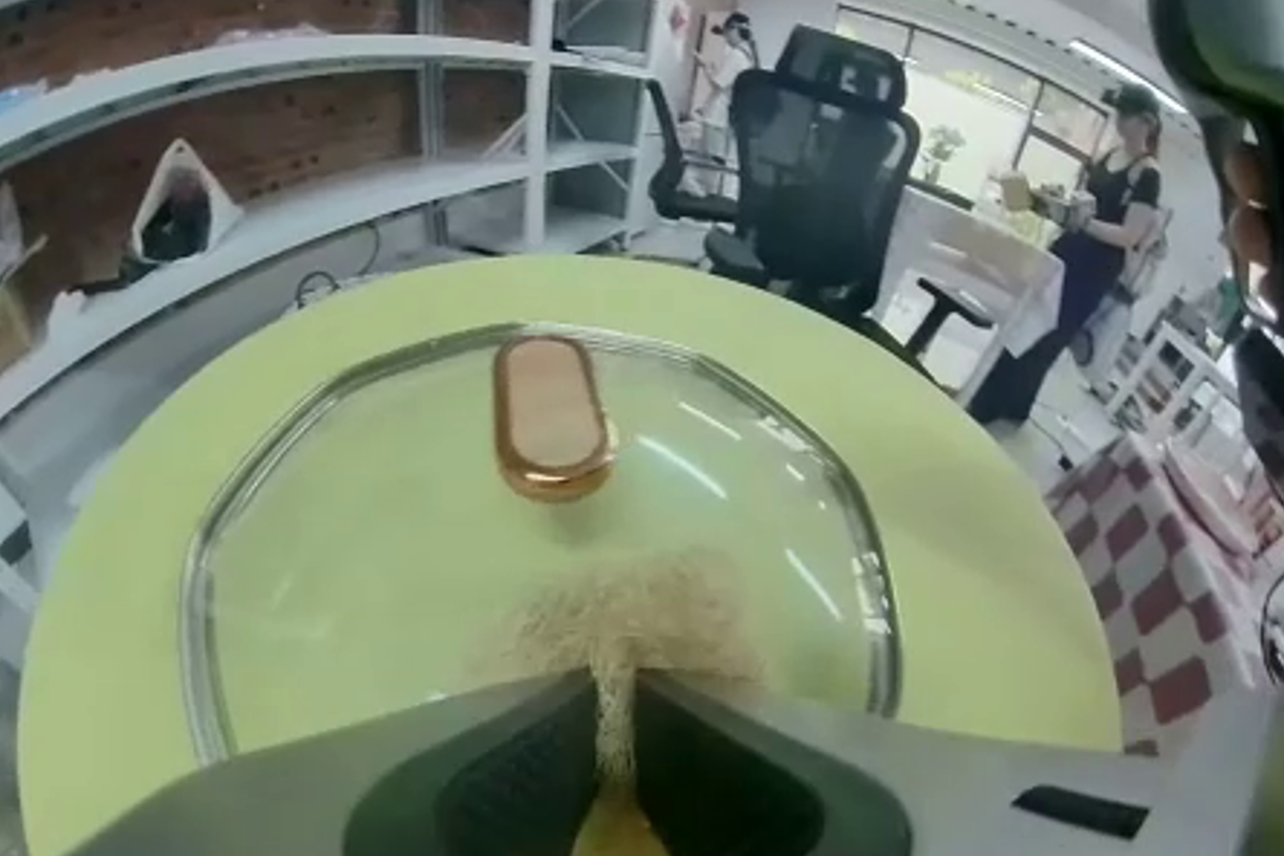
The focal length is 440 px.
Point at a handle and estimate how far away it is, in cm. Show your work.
Pixel: (550, 414)
Edges: (495, 419), (605, 419)
Apparent size = 605 - 495 = 110 px
Actual size ≈ 3.3 cm
Depth = focal length * actual size / apparent size = 440 * 3.3 / 110 = 13.2 cm
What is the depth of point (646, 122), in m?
2.115
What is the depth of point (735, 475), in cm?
22.2
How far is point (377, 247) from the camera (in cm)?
167.5
